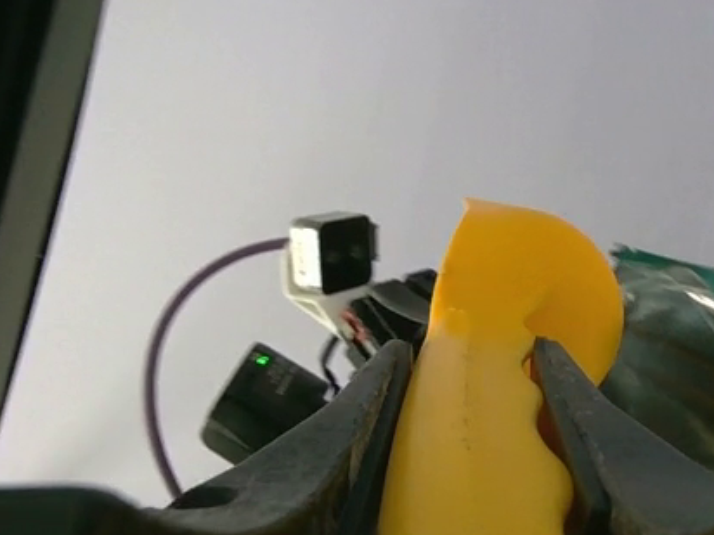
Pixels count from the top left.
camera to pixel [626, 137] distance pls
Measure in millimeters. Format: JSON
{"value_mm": 768}
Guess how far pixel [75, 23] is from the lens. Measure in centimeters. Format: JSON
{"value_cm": 208.1}
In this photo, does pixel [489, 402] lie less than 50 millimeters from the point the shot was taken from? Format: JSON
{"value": false}
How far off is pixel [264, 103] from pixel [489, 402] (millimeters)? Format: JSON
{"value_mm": 780}
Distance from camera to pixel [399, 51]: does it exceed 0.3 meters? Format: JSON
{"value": true}
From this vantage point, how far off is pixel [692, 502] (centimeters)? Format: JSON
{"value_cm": 6.8}
